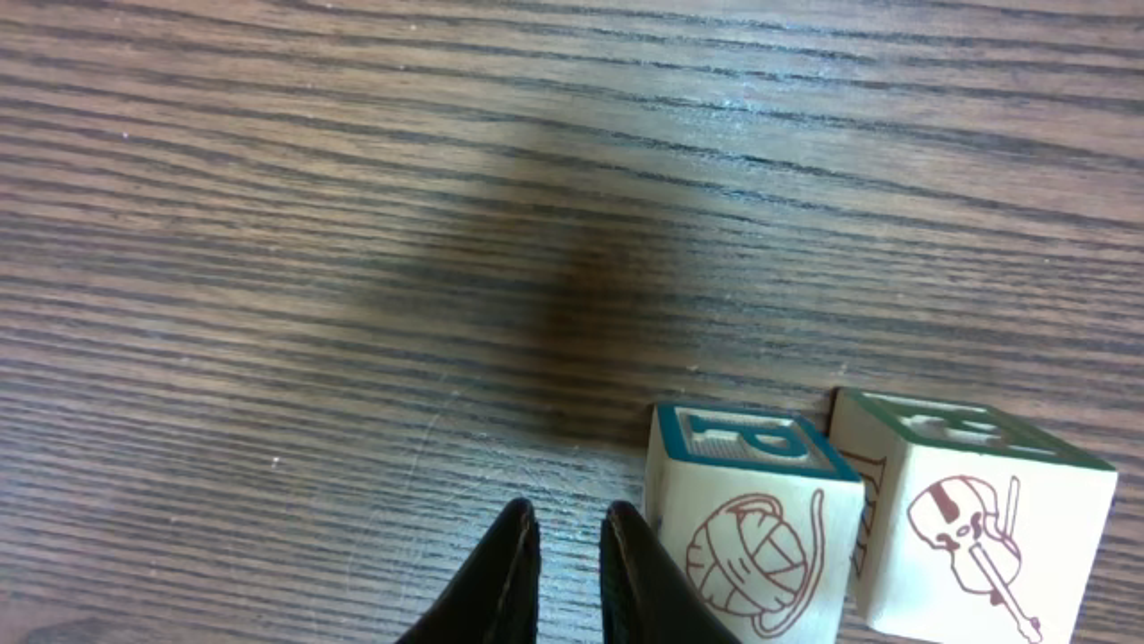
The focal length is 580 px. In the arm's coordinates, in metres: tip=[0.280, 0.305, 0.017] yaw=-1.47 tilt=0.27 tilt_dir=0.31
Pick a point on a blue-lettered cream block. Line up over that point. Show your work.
Blue-lettered cream block: pixel (753, 489)
Spot straight below the gripper: (573, 472)
Gap right in the picture ≈ 0.027 m
Gap up in the picture ≈ 0.012 m (as if seen from straight overhead; perspective puts the point's pixel below the landing spot)
Picture right, in the arm's axes = (cos(yaw), sin(yaw)) = (cos(-1.47), sin(-1.47)) = (0.101, -0.995)
Picture up, in the arm's axes = (-sin(yaw), cos(yaw)) = (0.995, 0.101)
Move = gap right · picture right + gap up · picture up = 0.027 · (0.101, -0.995) + 0.012 · (0.995, 0.101) = (0.015, -0.026) m
New position = tip + move = (0.280, 0.305) + (0.015, -0.026) = (0.295, 0.279) m
Length of the move = √(0.015² + (-0.026)²) = 0.030 m
Lined up before moving (within 0.02 m)? 0.030 ≥ 0.02, so no
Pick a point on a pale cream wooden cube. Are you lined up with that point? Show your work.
Pale cream wooden cube: pixel (971, 566)
Spot straight below the gripper: (573, 472)
Gap right in the picture ≈ 0.058 m
Gap up in the picture ≈ 0.001 m
Picture right, in the arm's axes = (cos(yaw), sin(yaw)) = (cos(-1.47), sin(-1.47)) = (0.101, -0.995)
Picture up, in the arm's axes = (-sin(yaw), cos(yaw)) = (0.995, 0.101)
Move = gap right · picture right + gap up · picture up = 0.058 · (0.101, -0.995) + 0.001 · (0.995, 0.101) = (0.007, -0.058) m
New position = tip + move = (0.280, 0.305) + (0.007, -0.058) = (0.287, 0.247) m
Length of the move = √(0.007² + (-0.058)²) = 0.058 m
Lined up (within 0.02 m)? 0.058 ≥ 0.02, so no
